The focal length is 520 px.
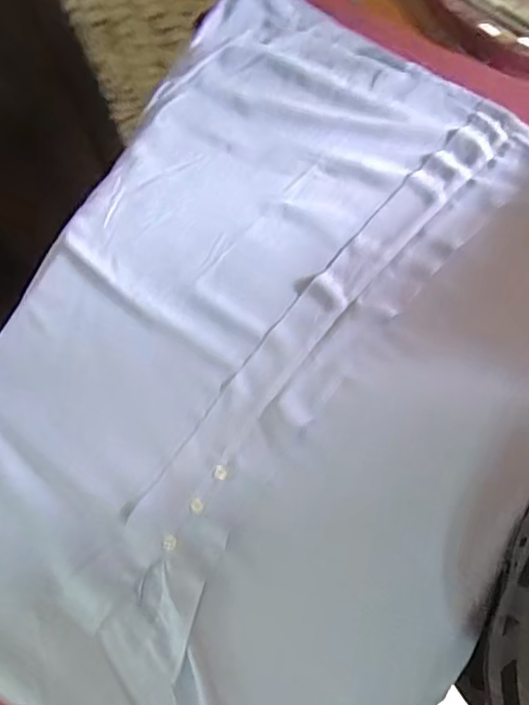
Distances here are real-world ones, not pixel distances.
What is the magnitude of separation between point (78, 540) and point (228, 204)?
1.097ft

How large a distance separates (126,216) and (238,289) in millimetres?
125

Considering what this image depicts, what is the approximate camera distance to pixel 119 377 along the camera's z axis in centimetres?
46.8

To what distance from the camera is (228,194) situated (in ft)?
1.766

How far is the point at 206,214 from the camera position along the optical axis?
527 mm

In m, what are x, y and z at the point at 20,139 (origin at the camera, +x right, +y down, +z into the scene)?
(-0.311, -0.252, 0.767)

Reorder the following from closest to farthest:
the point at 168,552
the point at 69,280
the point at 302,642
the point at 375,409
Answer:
1. the point at 302,642
2. the point at 168,552
3. the point at 375,409
4. the point at 69,280

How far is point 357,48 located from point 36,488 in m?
0.513

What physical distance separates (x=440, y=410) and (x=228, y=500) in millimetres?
192

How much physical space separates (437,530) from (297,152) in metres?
0.374

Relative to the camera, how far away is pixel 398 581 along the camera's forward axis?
371mm

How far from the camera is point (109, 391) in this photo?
1.516 feet

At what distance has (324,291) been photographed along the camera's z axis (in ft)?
1.592

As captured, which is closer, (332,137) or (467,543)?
(467,543)

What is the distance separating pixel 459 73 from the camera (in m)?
0.592

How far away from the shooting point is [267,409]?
17.47 inches

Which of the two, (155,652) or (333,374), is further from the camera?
(333,374)

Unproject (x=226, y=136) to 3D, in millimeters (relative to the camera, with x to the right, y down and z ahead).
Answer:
(-33, -191, 560)

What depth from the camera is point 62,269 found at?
1.669ft

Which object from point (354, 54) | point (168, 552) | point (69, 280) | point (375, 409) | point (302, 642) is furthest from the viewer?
point (354, 54)

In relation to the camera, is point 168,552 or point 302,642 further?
point 168,552

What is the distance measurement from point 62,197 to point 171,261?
16.68 inches

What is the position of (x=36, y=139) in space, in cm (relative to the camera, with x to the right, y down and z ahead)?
(-30.1, -26.3, 79.7)
